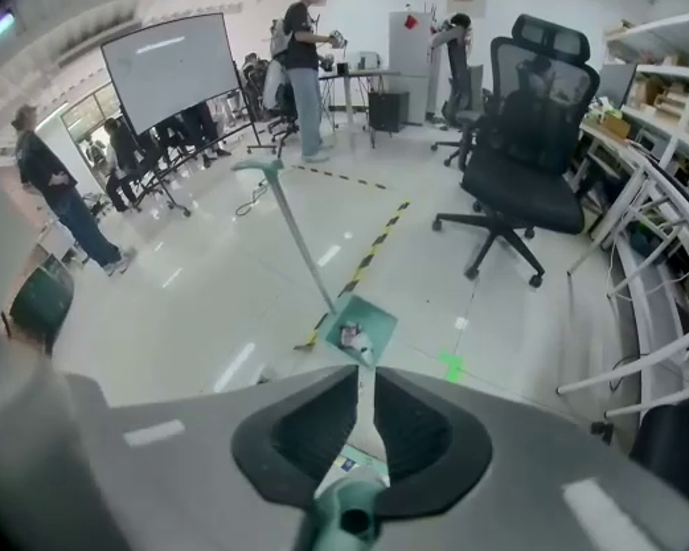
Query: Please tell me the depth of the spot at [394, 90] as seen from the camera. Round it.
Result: 80 in
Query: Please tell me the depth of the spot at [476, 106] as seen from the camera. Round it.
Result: 42 in
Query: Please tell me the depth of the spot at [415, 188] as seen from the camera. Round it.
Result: 54 in
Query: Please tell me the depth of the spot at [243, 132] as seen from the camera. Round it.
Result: 131 in
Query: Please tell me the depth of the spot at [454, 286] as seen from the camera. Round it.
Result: 34 in
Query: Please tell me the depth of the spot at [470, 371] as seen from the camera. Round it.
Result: 25 in
